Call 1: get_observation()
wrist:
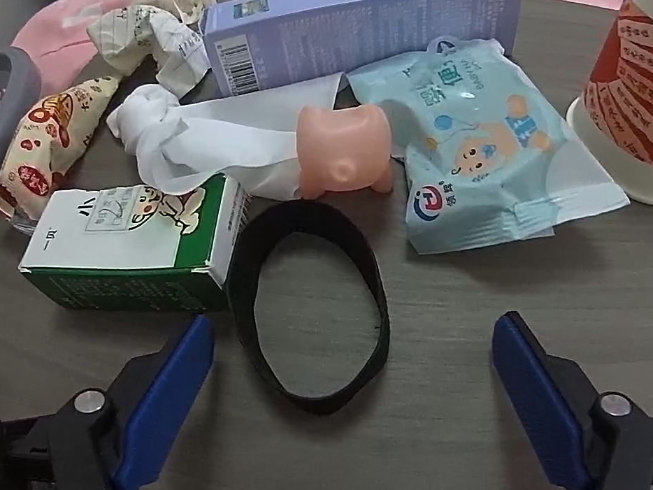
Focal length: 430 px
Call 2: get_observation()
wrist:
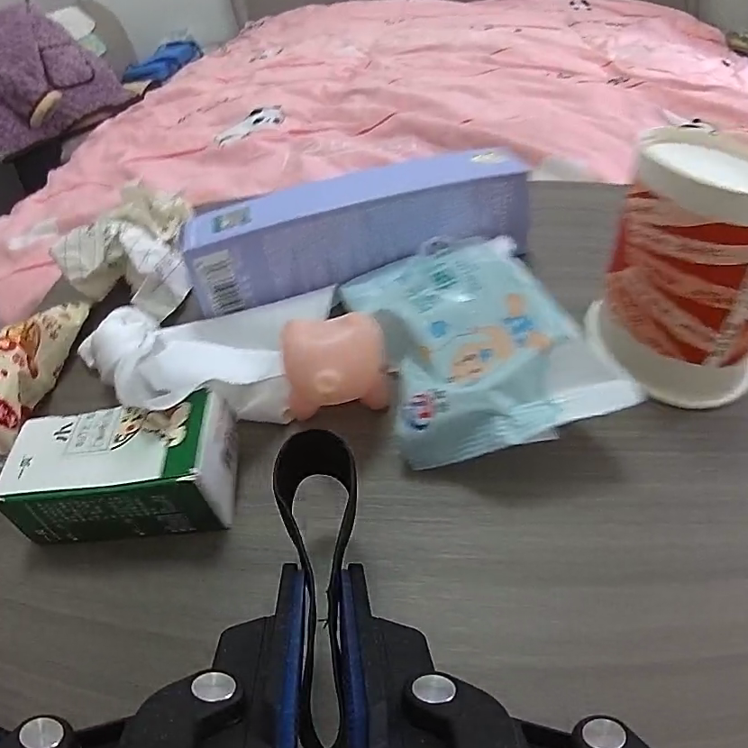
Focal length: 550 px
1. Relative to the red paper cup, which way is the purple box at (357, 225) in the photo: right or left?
Left.
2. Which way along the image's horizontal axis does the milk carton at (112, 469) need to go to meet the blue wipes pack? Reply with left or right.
Right.
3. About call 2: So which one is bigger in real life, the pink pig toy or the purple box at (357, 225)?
The purple box.
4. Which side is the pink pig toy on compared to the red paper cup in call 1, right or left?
Left.
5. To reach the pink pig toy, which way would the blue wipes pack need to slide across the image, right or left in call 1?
Left.
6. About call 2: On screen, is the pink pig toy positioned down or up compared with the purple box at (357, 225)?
Down.
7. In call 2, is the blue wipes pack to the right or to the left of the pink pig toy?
Right.
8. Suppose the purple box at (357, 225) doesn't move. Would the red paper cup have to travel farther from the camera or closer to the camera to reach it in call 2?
Farther.
